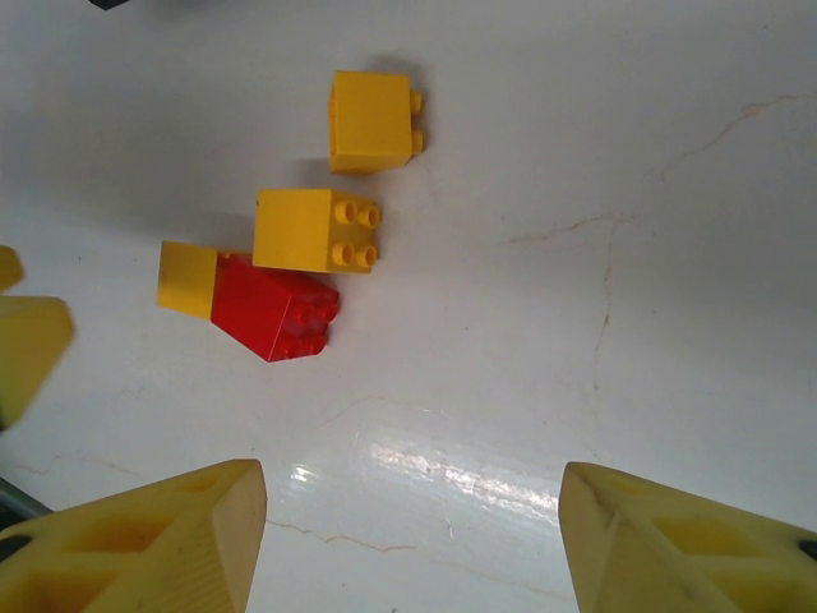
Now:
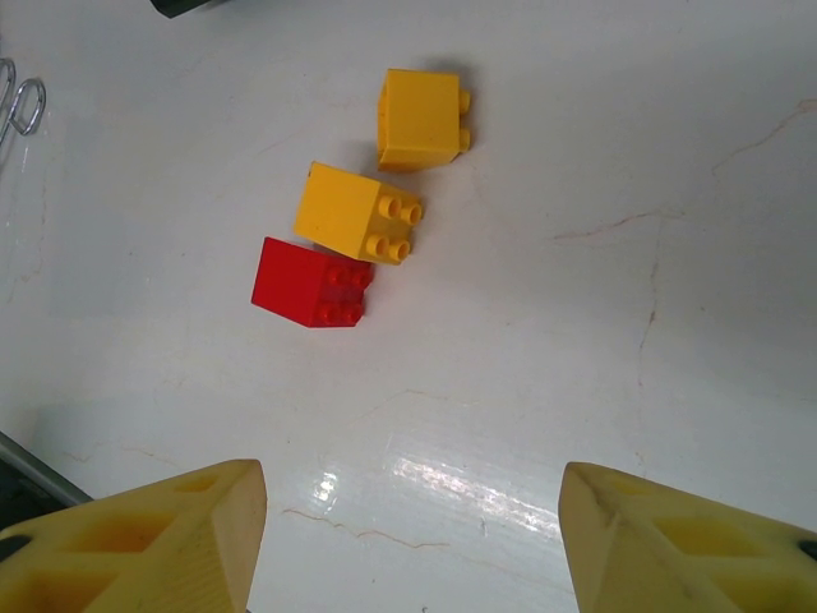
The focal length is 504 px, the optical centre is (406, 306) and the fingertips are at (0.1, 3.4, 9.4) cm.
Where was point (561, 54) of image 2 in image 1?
[510, 53]
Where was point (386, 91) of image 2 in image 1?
[334, 93]
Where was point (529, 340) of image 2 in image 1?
[488, 344]
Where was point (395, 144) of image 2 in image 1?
[345, 149]
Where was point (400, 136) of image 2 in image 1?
[351, 140]
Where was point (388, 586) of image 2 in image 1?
[358, 590]
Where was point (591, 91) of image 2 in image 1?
[541, 92]
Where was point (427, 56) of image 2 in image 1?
[374, 55]
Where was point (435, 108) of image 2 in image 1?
[386, 110]
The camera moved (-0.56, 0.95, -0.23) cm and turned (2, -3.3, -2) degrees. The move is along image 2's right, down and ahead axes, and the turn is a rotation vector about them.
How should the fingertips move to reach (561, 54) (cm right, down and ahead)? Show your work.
Match in image 1: (510, 53)
Lens distortion: small
Corrected for the turn = (510, 53) rotated by (-2, 3.3, 2) degrees = (547, 76)
Shift in y = 76 - 54 = 22 px
Pixels from centre = 76 - 306 = -230 px
Depth = (focal length * move down - pixels from centre * move ahead) / shift = (504 * 0.95 - (-230) * (-0.23)) / 22 = (478.8 - 52.9) / 22 = 425.9 / 22 = 19.4 cm
Right of the camera = (x - centre x) * depth / focal length = (561 - 406) * 19.4 / 504 = 6.0 cm
Down from the camera = (y - centre y) * depth / focal length = (54 - 306) * 19.4 / 504 = -9.7 cm
From the fingertips = (right, down, depth) - fingertips = (6.0, -9.7, 19.4) - (0.1, 3.4, 9.4) = (5.9, -13.1, 10.0) cm
Between the fingers? no
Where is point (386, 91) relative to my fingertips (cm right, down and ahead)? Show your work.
Match in image 1: (334, 93)
Lens distortion: small
Corrected for the turn = (334, 93) rotated by (-2, 3.3, 2) degrees = (371, 113)
Shift in y = 113 - 91 = 22 px
Pixels from centre = 113 - 306 = -193 px
Depth = (focal length * move down - pixels from centre * move ahead) / shift = (504 * 0.95 - (-193) * (-0.23)) / 22 = (478.8 - 44.39) / 22 = 434.41 / 22 = 19.7 cm
Right of the camera = (x - centre x) * depth / focal length = (386 - 406) * 19.7 / 504 = -0.8 cm
Down from the camera = (y - centre y) * depth / focal length = (91 - 306) * 19.7 / 504 = -8.4 cm
From the fingertips = (right, down, depth) - fingertips = (-0.8, -8.4, 19.7) - (0.1, 3.4, 9.4) = (-0.9, -11.8, 10.3) cm
Between the fingers? no
